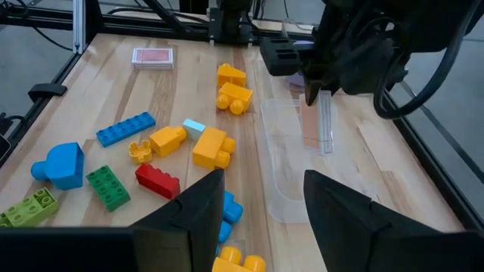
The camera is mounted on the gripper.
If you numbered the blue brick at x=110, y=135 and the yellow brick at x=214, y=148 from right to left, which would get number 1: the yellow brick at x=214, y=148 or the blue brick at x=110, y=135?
The yellow brick.

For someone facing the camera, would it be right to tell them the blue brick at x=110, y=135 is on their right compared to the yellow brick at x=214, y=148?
Yes.

